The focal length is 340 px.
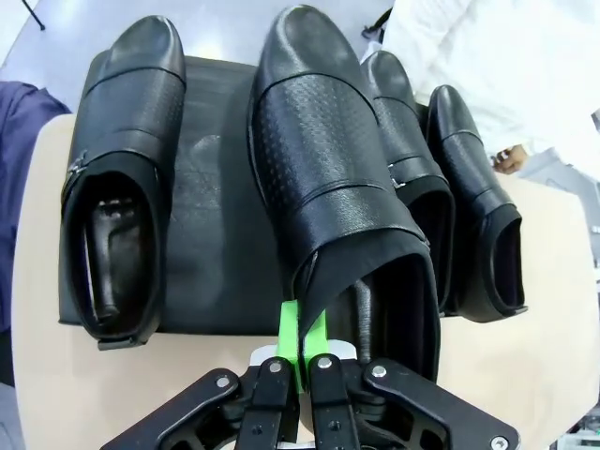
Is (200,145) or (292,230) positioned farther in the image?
(200,145)

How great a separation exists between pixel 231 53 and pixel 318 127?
1636mm

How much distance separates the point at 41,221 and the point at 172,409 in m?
0.334

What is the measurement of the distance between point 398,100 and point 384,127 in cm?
4.5

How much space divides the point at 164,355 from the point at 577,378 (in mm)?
864

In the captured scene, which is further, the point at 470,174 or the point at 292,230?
the point at 470,174

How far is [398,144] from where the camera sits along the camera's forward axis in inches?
10.80

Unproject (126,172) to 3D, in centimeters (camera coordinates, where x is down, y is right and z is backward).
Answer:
(-3.3, -10.1, -17.6)

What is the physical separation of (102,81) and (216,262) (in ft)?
0.600

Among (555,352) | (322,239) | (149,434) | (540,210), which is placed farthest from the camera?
(540,210)

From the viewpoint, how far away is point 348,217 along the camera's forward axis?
5.10 inches

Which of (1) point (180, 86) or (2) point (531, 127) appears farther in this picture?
(2) point (531, 127)

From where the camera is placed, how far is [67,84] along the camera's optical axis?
119.5cm

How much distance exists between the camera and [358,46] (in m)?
1.715

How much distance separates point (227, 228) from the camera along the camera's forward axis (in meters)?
0.289

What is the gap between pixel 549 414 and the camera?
1.639 feet

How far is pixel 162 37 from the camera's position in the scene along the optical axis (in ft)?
0.789

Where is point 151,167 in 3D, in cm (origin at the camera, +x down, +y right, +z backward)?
(-3.9, -9.2, -19.3)

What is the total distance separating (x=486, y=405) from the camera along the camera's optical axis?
44.5 centimetres

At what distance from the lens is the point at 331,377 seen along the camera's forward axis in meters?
0.094

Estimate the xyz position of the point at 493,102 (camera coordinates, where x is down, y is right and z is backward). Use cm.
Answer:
(-25.1, 37.8, -56.3)

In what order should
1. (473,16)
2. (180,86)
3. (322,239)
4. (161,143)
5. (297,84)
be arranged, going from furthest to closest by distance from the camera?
(473,16) > (180,86) > (161,143) > (297,84) > (322,239)

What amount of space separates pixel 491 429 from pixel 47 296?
1.260ft
